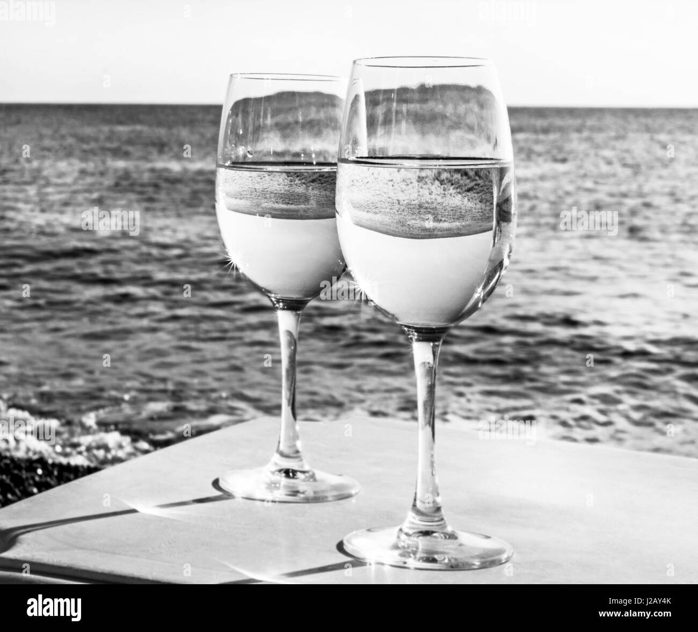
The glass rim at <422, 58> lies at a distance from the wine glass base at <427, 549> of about 8.2 inches.
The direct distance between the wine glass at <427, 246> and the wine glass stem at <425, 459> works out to 3.8 inches.
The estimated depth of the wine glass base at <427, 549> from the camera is 26.2 inches.
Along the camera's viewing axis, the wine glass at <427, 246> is 25.0 inches out.
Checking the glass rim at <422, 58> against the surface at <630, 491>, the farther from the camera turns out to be the surface at <630, 491>.
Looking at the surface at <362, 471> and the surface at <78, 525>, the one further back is the surface at <362, 471>.
